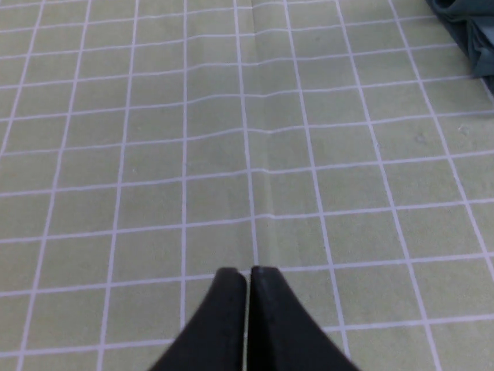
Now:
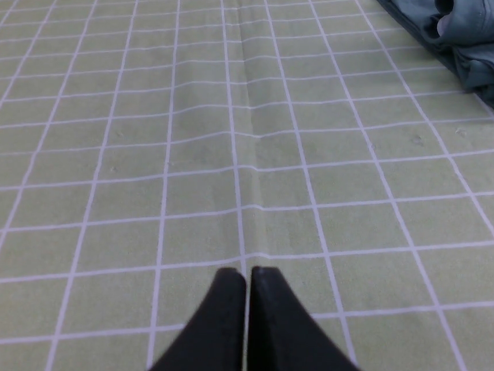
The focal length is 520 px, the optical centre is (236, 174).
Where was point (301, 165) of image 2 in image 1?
[310, 167]
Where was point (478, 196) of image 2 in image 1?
[472, 204]
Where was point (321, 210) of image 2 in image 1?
[327, 219]
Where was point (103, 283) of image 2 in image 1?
[136, 294]
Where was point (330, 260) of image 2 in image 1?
[334, 272]
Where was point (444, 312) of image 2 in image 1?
[430, 326]
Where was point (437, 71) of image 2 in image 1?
[448, 50]
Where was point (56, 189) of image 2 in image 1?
[85, 193]
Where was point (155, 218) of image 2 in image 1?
[177, 226]
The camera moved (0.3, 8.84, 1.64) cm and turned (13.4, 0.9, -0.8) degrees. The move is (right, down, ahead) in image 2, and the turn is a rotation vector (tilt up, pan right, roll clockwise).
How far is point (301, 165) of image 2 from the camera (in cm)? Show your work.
In image 1: (310, 167)
Lens distortion: small
With the camera's turn undone = (310, 167) rotated by (-13.4, -0.9, 0.8) degrees = (303, 291)
Parallax in y = 291 - 165 = 126 px
Pixels from centre = 291 - 174 = 117 px
Depth = (focal length × move down - pixels from centre × move ahead) / parallax = (520 × 8.84 - 117 × 1.64) / 126 = (4596.8 - 191.88) / 126 = 4404.92 / 126 = 35.0 cm
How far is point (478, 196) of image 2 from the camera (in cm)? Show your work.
In image 1: (472, 204)
Lens distortion: small
With the camera's turn undone = (472, 204) rotated by (-13.4, -0.9, 0.8) degrees = (471, 333)
Parallax in y = 333 - 196 = 137 px
Pixels from centre = 333 - 174 = 159 px
Depth = (focal length × move down - pixels from centre × move ahead) / parallax = (520 × 8.84 - 159 × 1.64) / 137 = (4596.8 - 260.76) / 137 = 4336.04 / 137 = 31.6 cm
